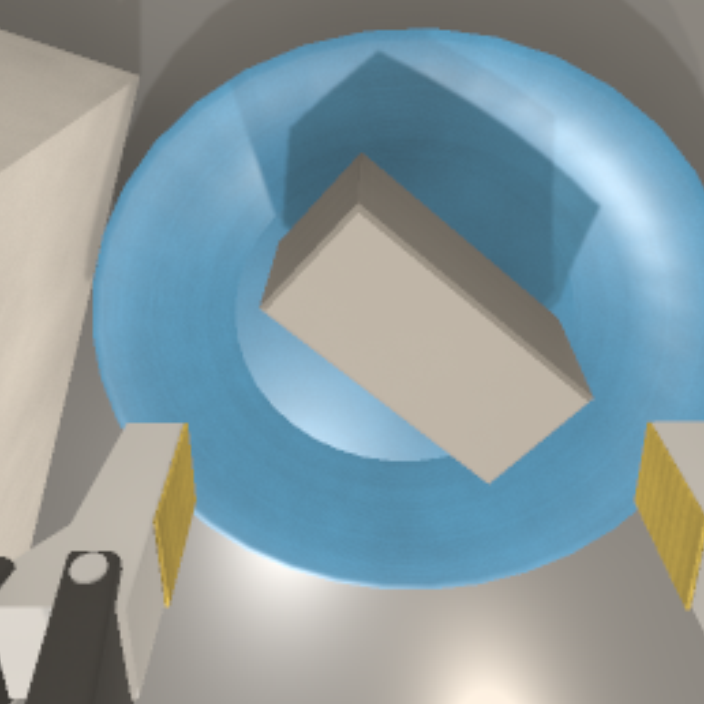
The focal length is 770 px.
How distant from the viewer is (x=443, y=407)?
0.199 meters

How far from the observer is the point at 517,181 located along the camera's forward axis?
0.695 feet

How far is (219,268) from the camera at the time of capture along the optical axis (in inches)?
8.97

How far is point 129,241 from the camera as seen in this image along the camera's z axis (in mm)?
212

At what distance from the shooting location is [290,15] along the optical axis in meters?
0.195

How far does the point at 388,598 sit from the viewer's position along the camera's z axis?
0.996 ft

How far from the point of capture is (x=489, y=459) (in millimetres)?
207

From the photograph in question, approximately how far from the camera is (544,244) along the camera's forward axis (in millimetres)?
224

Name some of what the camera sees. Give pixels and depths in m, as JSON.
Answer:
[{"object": "block", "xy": [424, 323], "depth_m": 0.187}, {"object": "plate", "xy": [508, 195], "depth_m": 0.216}]
